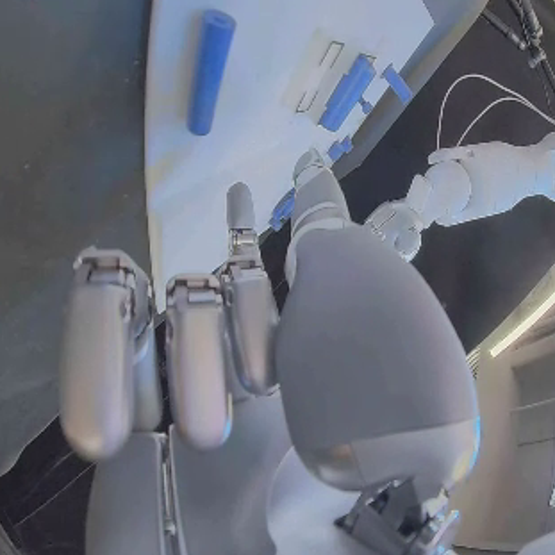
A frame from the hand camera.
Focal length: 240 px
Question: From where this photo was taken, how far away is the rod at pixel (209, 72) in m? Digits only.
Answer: 0.085

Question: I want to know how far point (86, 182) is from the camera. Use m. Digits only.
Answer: 0.095

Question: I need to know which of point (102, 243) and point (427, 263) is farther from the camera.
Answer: point (427, 263)

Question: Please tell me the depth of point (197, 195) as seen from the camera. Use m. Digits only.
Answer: 0.184

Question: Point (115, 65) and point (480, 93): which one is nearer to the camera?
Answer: point (115, 65)

